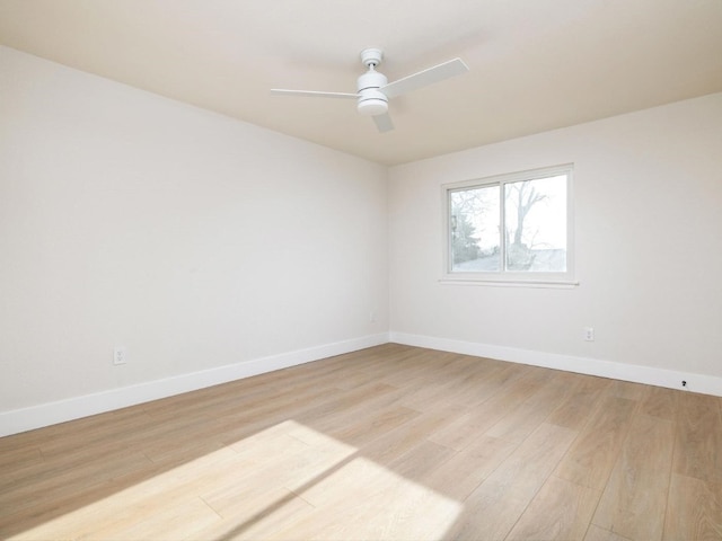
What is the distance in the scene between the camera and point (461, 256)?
4.46 m

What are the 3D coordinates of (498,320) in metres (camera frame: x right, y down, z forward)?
(1.52, 0.56, 4.02)

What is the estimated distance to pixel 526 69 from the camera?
8.11ft

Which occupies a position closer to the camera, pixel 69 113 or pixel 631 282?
pixel 69 113

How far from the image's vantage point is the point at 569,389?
3.03 meters

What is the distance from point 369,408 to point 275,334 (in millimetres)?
1416

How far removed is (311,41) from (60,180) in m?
1.91

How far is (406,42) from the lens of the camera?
2.14 metres

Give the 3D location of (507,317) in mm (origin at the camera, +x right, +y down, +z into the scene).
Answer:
(1596, 511, 3951)

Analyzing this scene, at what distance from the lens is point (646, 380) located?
313cm

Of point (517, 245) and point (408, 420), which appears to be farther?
point (517, 245)

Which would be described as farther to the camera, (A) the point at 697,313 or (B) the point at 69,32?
(A) the point at 697,313

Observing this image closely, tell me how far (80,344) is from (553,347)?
4.05 meters

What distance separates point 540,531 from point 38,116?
141 inches

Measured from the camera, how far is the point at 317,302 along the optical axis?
4066 millimetres

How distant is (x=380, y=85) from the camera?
7.41ft

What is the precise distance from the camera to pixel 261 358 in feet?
11.6

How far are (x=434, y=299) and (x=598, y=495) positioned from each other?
300 centimetres

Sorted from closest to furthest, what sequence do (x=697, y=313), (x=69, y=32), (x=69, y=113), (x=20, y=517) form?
(x=20, y=517), (x=69, y=32), (x=69, y=113), (x=697, y=313)

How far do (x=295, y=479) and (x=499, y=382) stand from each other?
2123 millimetres

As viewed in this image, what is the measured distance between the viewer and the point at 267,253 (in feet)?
11.8

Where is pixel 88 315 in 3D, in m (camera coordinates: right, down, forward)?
(-1.91, 0.31, 2.53)

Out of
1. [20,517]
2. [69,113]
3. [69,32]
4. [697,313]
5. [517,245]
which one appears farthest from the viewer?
[517,245]
